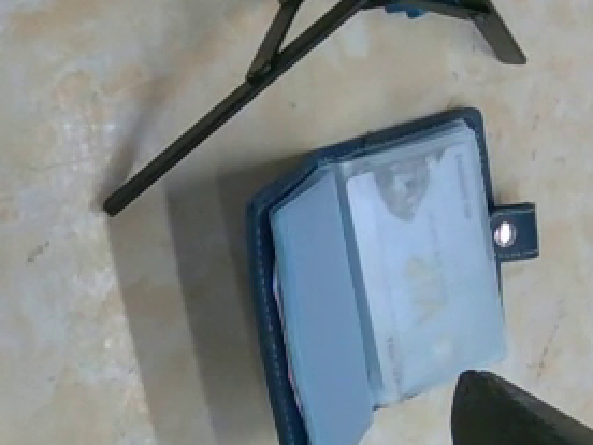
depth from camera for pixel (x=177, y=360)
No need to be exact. Estimated at 12 inches.
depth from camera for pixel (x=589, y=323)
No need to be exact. Estimated at 17 inches.
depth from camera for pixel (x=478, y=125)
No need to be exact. Estimated at 15 inches.
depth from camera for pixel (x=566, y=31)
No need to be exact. Estimated at 16 inches.
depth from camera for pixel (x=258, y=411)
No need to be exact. Estimated at 13 inches.
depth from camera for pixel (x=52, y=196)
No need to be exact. Estimated at 11 inches.
